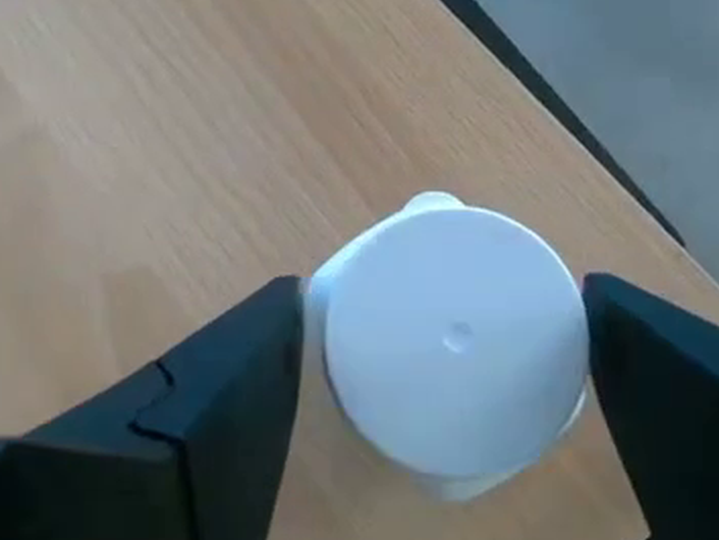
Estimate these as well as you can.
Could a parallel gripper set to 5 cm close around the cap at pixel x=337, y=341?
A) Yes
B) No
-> A
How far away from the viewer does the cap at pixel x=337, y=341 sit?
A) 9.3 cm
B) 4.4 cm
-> A
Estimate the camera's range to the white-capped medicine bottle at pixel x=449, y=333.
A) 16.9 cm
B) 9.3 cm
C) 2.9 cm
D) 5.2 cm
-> B
